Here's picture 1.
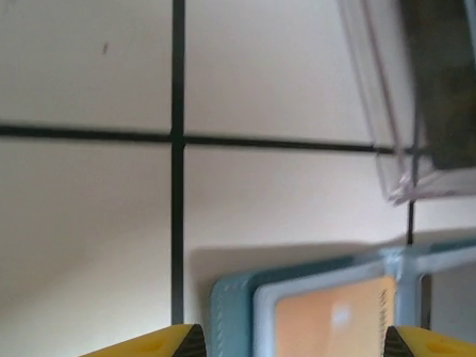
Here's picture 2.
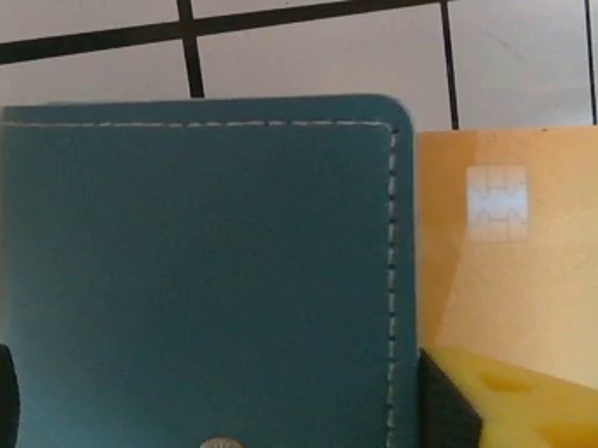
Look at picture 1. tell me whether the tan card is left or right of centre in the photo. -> Right.
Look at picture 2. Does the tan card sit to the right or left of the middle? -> Right.
